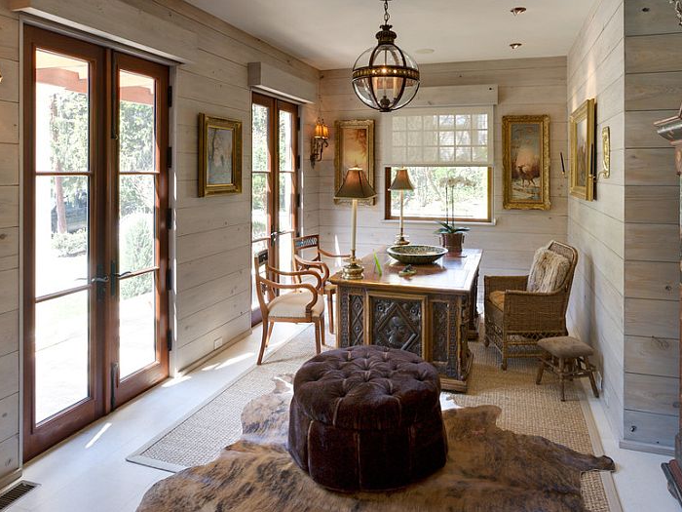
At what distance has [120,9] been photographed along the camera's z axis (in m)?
3.19

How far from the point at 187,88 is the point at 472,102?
3258 millimetres

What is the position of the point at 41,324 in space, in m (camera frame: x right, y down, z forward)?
(-1.58, 0.36, 2.96)

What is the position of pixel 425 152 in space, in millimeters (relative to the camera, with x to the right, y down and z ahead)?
(956, -1173, 6349)

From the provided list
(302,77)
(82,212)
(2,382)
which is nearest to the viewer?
(2,382)

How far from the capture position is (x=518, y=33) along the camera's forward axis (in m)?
4.93

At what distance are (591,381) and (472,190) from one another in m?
3.04

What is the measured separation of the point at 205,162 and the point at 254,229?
121 centimetres

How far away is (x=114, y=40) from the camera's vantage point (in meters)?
3.27

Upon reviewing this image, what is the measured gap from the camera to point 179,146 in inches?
158

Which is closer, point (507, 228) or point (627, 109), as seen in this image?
point (627, 109)

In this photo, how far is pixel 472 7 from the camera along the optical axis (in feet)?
13.7

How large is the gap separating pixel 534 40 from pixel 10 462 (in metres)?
5.15

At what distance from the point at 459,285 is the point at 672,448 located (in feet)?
4.86

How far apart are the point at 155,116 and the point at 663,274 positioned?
328cm

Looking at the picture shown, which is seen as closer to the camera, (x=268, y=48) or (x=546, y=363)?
(x=546, y=363)

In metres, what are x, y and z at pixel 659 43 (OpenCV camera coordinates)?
(1.65, -1.10, 2.89)

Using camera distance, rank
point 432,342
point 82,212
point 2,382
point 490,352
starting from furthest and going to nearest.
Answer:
1. point 490,352
2. point 432,342
3. point 82,212
4. point 2,382

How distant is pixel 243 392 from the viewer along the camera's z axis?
12.6ft

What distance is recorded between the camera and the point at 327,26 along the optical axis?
15.5ft

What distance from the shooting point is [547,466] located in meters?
2.83

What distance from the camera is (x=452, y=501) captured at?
249cm

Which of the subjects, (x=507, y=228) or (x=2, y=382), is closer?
(x=2, y=382)
